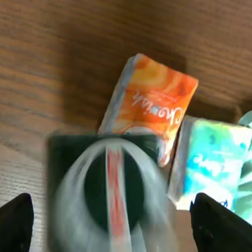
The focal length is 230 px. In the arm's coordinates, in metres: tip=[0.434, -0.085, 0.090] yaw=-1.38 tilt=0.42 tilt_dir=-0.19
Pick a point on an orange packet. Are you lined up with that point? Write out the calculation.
Orange packet: pixel (151, 105)
Spot straight below the gripper: (90, 158)
Gap right in the picture ≈ 0.041 m
Gap up in the picture ≈ 0.044 m
Picture right, in the arm's axes = (cos(yaw), sin(yaw)) = (cos(-1.38), sin(-1.38)) = (0.190, -0.982)
Picture up, in the arm's axes = (-sin(yaw), cos(yaw)) = (0.982, 0.190)
Move = gap right × picture right + gap up × picture up = 0.041 × (0.190, -0.982) + 0.044 × (0.982, 0.190) = (0.051, -0.032) m
New position = tip + move = (0.434, -0.085) + (0.051, -0.032) = (0.485, -0.117) m
Distance to move = √(0.051² + (-0.032)²) = 0.060 m
Lined up (within 0.02 m)? 0.060 ≥ 0.02, so no
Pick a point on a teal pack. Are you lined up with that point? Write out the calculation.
Teal pack: pixel (208, 164)
Spot straight below the gripper: (90, 158)
Gap right in the picture ≈ 0.086 m
Gap up in the picture ≈ 0.000 m
Picture right, in the arm's axes = (cos(yaw), sin(yaw)) = (cos(-1.38), sin(-1.38)) = (0.190, -0.982)
Picture up, in the arm's axes = (-sin(yaw), cos(yaw)) = (0.982, 0.190)
Move = gap right × picture right + gap up × picture up = 0.086 × (0.190, -0.982) + 0.000 × (0.982, 0.190) = (0.016, -0.084) m
New position = tip + move = (0.434, -0.085) + (0.016, -0.084) = (0.450, -0.169) m
Distance to move = √(0.016² + (-0.084)²) = 0.086 m
Lined up (within 0.02 m)? 0.086 ≥ 0.02, so no
